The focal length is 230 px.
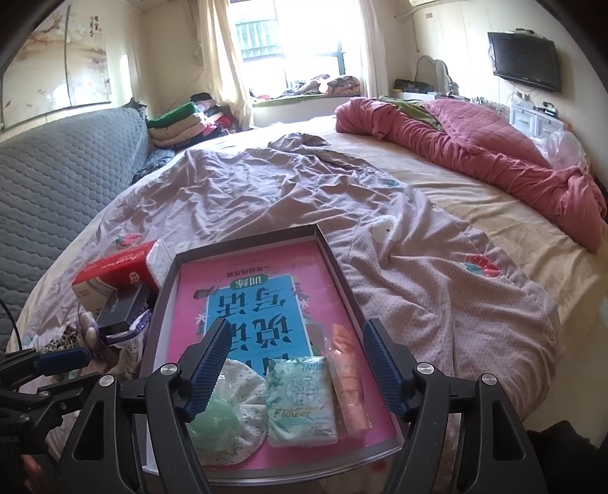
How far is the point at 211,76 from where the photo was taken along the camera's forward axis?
187.3 cm

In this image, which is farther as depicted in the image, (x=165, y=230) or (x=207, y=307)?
(x=165, y=230)

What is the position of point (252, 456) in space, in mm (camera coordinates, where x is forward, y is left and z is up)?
(137, 39, -159)

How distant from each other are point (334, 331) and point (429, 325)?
107mm

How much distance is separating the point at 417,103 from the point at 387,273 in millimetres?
1135

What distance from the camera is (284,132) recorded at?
1215 mm

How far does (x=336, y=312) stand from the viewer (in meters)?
0.250

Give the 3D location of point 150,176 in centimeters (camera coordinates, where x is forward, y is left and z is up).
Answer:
(100.3, 78.7, 44.0)

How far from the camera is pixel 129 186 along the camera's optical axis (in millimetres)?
1072

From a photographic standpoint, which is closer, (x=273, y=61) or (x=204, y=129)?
(x=204, y=129)

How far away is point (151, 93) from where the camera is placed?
175.7 cm

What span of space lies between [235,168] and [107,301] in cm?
63.0

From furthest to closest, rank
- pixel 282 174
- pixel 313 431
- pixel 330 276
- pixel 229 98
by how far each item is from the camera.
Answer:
pixel 229 98 > pixel 282 174 > pixel 330 276 > pixel 313 431

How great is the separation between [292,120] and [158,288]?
2897 mm

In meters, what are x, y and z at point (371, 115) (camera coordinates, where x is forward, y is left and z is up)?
(0.841, -0.311, 0.625)

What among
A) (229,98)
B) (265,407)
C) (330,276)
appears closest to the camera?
(265,407)

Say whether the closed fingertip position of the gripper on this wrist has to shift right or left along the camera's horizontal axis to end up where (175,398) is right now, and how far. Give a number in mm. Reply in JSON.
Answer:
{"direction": "left", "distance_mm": 43}

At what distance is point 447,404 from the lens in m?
0.052

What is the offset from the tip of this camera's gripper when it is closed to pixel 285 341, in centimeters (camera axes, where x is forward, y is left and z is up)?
(10.0, 1.6, -4.6)

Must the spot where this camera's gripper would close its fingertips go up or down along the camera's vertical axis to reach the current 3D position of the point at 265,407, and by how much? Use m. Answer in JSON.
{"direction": "down", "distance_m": 0.087}

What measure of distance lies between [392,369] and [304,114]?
121.31 inches

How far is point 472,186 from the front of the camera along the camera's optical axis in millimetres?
470

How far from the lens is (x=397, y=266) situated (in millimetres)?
290

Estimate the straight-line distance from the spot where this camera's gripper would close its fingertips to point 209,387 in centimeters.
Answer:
6.4

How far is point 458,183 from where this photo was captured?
0.488m

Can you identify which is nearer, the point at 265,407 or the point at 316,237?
the point at 265,407

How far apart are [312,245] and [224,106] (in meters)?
2.579
